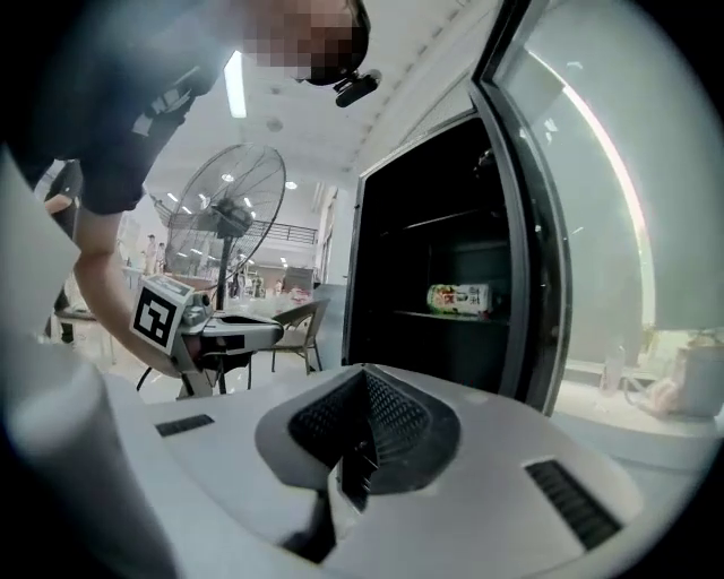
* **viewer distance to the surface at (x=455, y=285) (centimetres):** 47.2
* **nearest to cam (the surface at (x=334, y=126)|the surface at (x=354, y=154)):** surface at (x=334, y=126)
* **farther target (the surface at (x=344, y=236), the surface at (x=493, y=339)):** surface at (x=344, y=236)
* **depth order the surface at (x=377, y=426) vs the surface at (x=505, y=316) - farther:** surface at (x=505, y=316)
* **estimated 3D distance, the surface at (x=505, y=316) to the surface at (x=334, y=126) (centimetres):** 295.7
